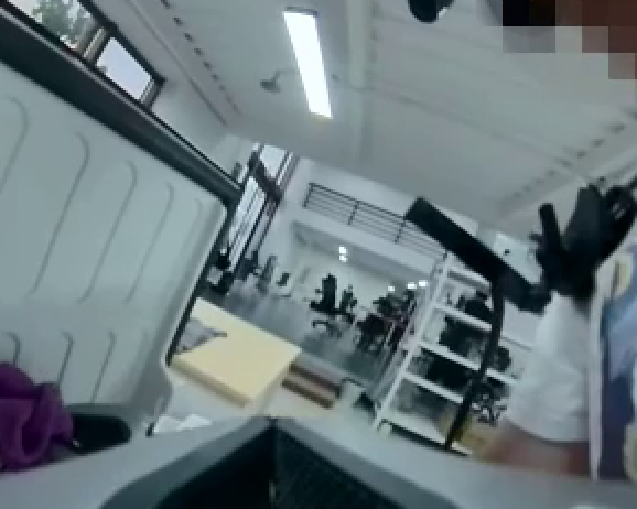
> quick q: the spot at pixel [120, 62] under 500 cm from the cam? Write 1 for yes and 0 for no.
1
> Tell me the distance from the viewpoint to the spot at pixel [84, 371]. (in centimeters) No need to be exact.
27 cm
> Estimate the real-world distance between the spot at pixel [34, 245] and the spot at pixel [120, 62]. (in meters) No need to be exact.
3.38 m
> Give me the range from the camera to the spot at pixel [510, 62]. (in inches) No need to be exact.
70 in
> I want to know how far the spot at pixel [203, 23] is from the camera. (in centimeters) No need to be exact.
243 cm
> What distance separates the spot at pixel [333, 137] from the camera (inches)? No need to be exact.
145 in
